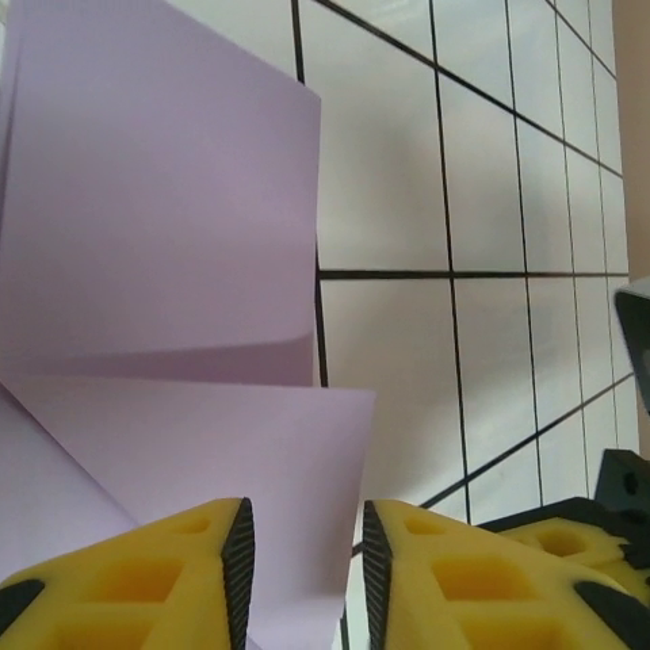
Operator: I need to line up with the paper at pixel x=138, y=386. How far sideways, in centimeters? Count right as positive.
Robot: -4.2
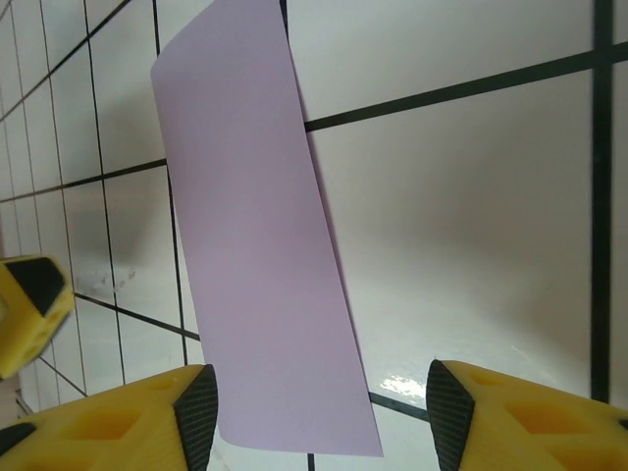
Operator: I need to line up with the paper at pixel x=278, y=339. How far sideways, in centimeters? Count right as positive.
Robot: -1.8
